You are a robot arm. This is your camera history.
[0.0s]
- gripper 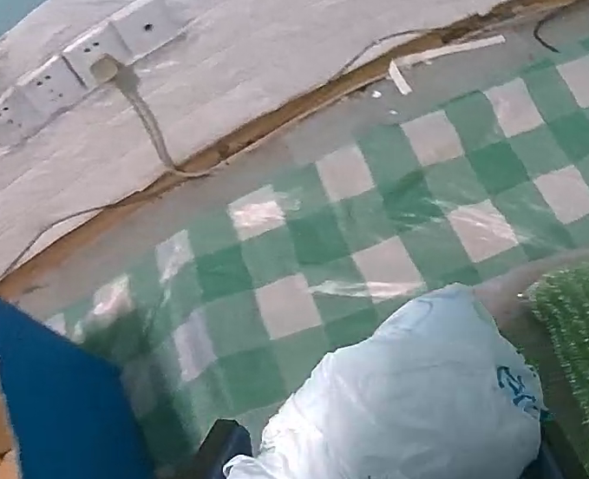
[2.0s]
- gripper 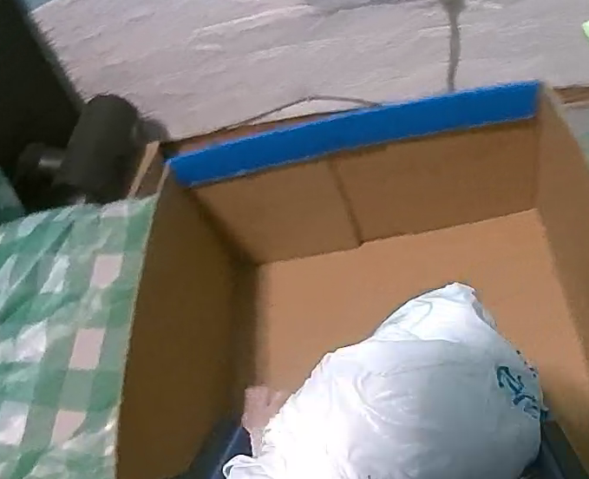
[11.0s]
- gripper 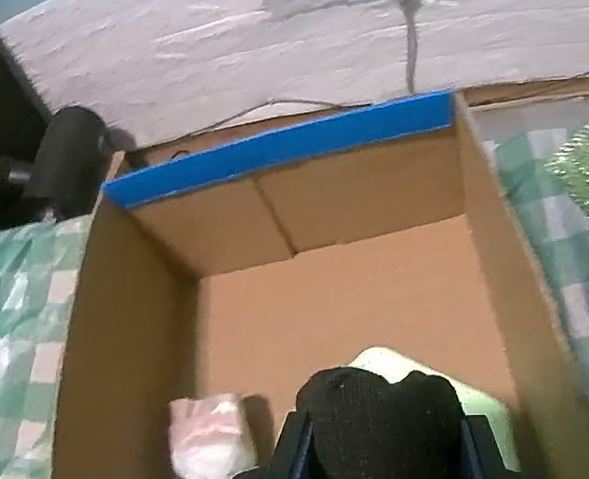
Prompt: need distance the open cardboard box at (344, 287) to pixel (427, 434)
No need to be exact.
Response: 10in

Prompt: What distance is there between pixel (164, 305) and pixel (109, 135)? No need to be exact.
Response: 31in

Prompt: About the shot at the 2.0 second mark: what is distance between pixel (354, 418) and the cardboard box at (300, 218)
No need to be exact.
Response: 10in

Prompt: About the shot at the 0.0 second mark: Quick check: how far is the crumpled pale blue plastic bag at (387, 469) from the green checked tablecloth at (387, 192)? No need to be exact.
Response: 9in

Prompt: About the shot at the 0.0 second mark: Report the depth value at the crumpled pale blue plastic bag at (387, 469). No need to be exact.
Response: 3in

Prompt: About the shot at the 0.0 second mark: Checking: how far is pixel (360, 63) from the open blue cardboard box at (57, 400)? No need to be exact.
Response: 31in

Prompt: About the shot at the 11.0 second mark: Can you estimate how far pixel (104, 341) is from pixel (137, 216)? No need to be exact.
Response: 4in

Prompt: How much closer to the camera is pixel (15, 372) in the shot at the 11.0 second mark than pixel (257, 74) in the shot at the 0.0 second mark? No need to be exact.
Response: 18in

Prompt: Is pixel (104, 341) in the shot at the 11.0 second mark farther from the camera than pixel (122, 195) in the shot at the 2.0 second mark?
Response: no

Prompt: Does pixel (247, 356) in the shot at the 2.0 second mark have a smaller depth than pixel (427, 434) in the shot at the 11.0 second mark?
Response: no

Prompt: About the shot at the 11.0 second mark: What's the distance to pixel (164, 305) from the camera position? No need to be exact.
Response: 14in

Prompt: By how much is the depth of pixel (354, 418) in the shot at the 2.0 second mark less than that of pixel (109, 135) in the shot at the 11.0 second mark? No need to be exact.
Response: 37in

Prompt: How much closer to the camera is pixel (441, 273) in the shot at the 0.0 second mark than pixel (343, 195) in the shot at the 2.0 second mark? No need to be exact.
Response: 2in

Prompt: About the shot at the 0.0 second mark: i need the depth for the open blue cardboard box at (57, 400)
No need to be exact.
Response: 9in

